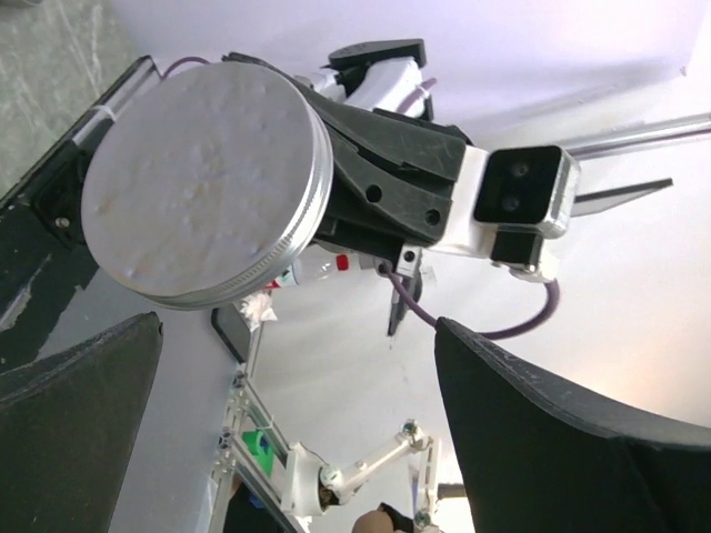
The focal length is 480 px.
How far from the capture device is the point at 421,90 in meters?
0.533

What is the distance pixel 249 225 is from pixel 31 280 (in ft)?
1.418

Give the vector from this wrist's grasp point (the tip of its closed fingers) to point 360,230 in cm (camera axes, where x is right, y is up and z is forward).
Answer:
(2.1, 3.7, 10.4)

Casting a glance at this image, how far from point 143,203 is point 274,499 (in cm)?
93.9

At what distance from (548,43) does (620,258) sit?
0.683m

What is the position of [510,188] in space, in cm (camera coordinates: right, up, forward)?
(7.7, 3.9, 24.8)

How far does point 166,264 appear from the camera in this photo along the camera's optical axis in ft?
0.447

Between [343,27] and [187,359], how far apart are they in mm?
559

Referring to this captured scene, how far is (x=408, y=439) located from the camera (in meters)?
0.954

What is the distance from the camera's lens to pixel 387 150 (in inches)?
8.56

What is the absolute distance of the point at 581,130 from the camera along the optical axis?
36.96 inches

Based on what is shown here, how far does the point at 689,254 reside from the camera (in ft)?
4.164

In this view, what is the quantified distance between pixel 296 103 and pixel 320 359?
61.11 inches

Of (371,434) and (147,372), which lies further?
(371,434)

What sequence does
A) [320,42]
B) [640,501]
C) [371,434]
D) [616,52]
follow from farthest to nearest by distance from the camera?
[371,434] > [616,52] > [320,42] > [640,501]

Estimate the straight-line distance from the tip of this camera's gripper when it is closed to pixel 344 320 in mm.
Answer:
1367

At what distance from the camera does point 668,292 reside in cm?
136.0

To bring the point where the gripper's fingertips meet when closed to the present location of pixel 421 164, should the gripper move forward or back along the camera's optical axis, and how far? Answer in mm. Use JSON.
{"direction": "forward", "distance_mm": 79}

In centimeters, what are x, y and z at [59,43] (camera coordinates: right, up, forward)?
(-35.5, 26.8, 54.3)

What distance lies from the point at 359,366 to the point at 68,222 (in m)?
1.286

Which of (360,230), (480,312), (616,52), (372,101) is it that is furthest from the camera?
(480,312)

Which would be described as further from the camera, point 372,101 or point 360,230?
point 372,101

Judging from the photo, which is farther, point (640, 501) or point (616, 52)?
point (616, 52)

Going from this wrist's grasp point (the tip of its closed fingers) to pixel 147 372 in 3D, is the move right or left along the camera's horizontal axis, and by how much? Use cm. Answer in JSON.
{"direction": "left", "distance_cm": 4.1}

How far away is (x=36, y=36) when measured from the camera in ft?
1.666

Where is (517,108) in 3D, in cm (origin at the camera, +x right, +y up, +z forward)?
(28.9, 28.5, 88.9)

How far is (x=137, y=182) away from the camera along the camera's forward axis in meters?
0.148
